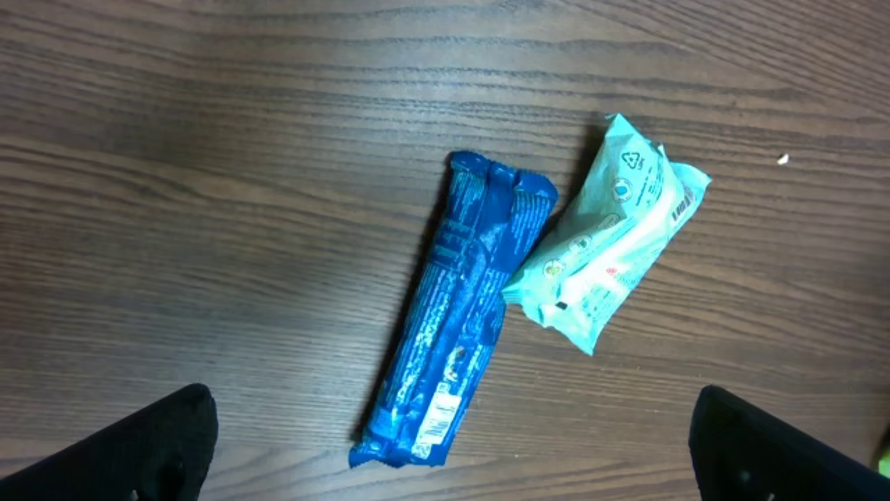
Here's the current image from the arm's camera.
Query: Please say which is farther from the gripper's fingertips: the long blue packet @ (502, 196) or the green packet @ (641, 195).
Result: green packet
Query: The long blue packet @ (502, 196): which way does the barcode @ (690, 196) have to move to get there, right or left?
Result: left
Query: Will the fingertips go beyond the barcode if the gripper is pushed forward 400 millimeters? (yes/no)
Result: yes
